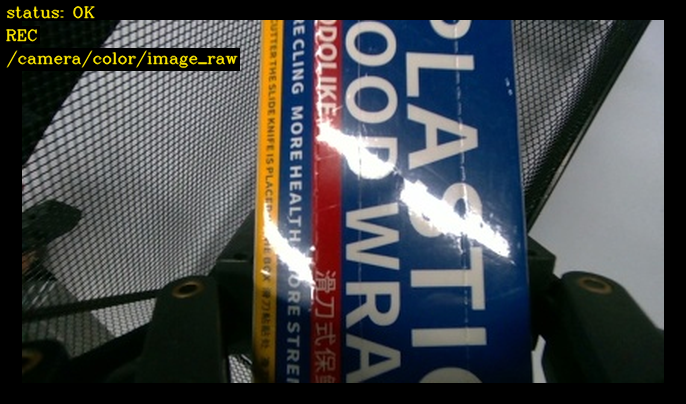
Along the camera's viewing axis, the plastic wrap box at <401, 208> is 5.7 centimetres out.
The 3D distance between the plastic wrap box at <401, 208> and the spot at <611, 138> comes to 19.9 centimetres.
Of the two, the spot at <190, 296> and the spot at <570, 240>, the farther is the spot at <570, 240>.
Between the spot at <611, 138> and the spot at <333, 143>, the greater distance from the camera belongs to the spot at <611, 138>.
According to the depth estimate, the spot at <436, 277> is 5.6 centimetres from the camera.
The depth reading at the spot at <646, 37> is 19.0 centimetres.
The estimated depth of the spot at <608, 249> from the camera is 18.1 centimetres.
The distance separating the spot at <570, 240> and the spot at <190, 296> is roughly 20.0 centimetres.
